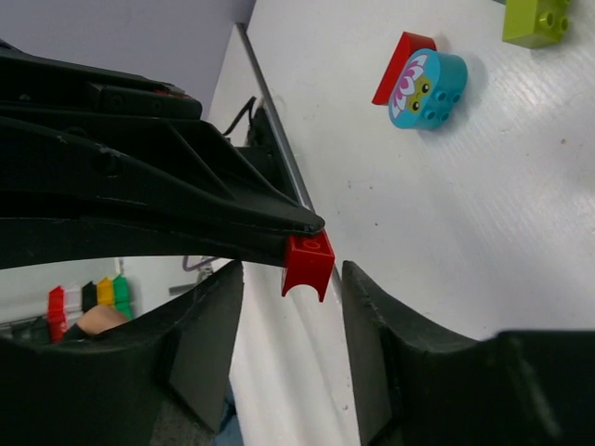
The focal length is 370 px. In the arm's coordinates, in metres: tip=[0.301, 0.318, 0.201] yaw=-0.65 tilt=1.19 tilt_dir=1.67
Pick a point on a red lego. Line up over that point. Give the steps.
Red lego: at (310, 255)
Where the gripper would land: (291, 266)
Error right in the image: about 0.021 m
Error up in the image: about 0.009 m
Image right, in the arm's axes = (cos(yaw), sin(yaw)) = (cos(-0.65), sin(-0.65)) = (0.796, -0.605)
Image up, in the arm's axes = (-sin(yaw), cos(yaw)) = (0.605, 0.796)
Move = error right * image right + error up * image up = 0.021 * (0.796, -0.605) + 0.009 * (0.605, 0.796) = (0.022, -0.006) m
New position = tip + move = (0.301, 0.318) + (0.022, -0.006) = (0.323, 0.312) m
Distance to move = sqrt(0.022^2 + (-0.006)^2) = 0.023 m
Lined up before moving (within 0.02 m)? 0.023 >= 0.02, so no
